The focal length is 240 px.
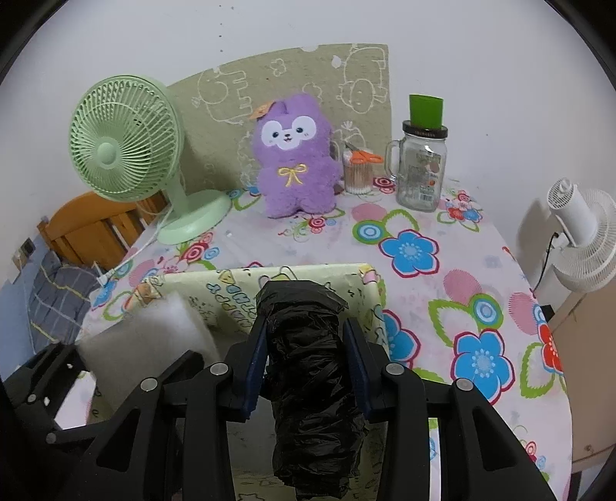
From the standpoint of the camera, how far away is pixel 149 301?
0.175 m

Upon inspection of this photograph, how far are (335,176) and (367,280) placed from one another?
0.263m

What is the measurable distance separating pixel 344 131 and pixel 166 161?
320mm

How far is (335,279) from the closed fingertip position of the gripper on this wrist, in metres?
0.045

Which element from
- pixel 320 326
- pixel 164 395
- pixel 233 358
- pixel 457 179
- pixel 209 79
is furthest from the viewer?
pixel 457 179

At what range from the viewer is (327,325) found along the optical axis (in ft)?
0.363

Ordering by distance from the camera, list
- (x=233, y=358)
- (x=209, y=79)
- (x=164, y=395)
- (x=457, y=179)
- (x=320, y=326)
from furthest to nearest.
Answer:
(x=457, y=179) > (x=209, y=79) > (x=320, y=326) > (x=233, y=358) > (x=164, y=395)

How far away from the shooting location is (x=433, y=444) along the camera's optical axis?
0.131 meters

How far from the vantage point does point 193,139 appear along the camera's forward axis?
0.424 meters

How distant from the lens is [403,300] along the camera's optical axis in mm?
242

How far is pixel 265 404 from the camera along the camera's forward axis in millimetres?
178

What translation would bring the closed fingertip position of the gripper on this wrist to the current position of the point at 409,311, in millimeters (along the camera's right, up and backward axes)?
(107, -14, -101)

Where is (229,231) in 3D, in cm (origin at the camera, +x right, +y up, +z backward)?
(-13.0, 5.5, -38.6)

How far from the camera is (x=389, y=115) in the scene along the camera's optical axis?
365 mm

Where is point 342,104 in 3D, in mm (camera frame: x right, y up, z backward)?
(68, 295, -363)

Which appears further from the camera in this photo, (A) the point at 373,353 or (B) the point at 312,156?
(B) the point at 312,156

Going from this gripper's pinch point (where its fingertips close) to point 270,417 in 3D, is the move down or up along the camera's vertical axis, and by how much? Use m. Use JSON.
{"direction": "down", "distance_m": 0.093}

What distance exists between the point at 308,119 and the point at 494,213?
0.516 meters

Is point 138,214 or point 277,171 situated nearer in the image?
point 277,171

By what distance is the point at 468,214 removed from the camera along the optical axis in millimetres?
333

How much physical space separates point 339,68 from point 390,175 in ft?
0.756

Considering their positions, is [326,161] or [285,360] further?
[326,161]

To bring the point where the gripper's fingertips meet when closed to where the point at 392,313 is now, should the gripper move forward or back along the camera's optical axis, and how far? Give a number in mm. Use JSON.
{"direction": "forward", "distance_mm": 103}

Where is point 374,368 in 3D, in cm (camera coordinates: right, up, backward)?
(2.5, -3.8, -7.9)

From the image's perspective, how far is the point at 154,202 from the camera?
49.7 centimetres

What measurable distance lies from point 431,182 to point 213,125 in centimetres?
42.4

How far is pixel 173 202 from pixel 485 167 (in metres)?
0.671
